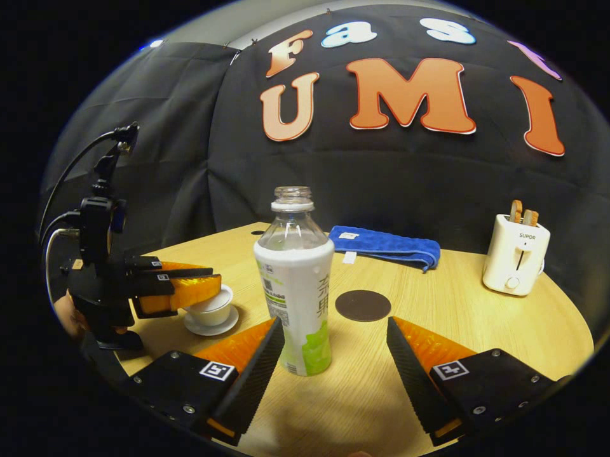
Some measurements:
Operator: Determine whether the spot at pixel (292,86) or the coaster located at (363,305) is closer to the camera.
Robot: the coaster located at (363,305)
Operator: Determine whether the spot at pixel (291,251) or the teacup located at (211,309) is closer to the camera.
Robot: the spot at pixel (291,251)
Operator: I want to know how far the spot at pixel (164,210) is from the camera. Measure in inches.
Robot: ~33.6 inches
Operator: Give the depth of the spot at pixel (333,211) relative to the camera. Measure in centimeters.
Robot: ~63.4 centimeters
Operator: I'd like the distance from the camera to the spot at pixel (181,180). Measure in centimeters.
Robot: ~81.4 centimeters
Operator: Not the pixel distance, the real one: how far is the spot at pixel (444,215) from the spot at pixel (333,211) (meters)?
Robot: ~0.333 meters
